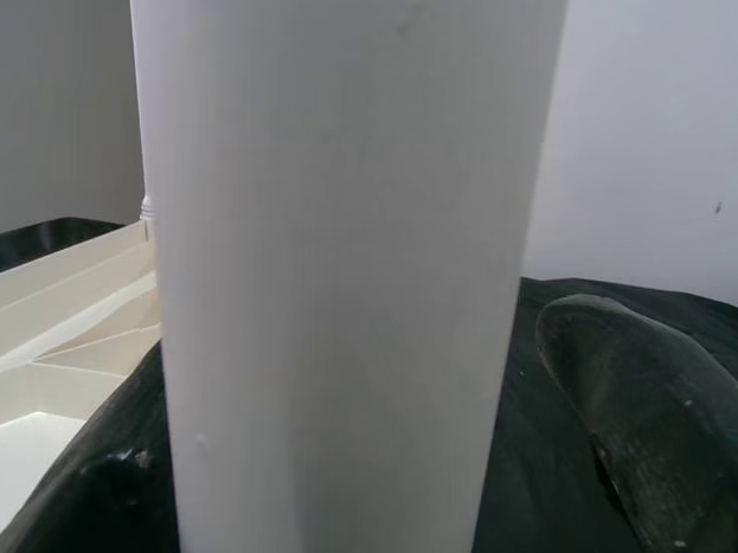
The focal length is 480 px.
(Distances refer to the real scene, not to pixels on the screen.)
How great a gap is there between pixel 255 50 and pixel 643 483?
7.1cm

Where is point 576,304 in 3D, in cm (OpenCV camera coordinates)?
(3.8, 0.5, 8.7)

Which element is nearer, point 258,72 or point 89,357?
point 258,72

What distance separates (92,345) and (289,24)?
1.070 ft

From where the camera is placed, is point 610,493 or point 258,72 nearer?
point 258,72

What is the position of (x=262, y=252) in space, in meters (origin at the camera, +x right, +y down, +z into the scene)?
(-0.011, -0.002, 0.050)

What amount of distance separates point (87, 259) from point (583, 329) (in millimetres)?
483

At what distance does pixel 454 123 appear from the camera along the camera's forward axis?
0.157 feet

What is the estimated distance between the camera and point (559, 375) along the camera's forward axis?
87 mm

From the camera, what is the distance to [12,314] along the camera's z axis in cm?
34.7

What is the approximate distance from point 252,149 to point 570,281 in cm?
54.2

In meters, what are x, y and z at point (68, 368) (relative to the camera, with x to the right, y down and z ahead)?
(-0.184, 0.056, 0.294)

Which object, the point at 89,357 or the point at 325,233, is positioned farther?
the point at 89,357

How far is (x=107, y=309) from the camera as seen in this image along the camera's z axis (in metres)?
0.401

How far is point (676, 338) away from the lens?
2.81 inches

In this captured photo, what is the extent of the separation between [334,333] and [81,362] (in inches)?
12.26

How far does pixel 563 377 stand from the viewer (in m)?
0.086

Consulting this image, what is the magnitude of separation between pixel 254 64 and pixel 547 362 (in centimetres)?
7.5

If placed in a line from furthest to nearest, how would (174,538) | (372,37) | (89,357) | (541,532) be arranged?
(89,357) > (541,532) > (174,538) > (372,37)

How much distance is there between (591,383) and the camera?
3.05 inches

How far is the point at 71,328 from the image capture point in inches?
14.47

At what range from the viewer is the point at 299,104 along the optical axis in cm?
4.5

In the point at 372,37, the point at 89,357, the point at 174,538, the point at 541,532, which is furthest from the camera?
the point at 89,357
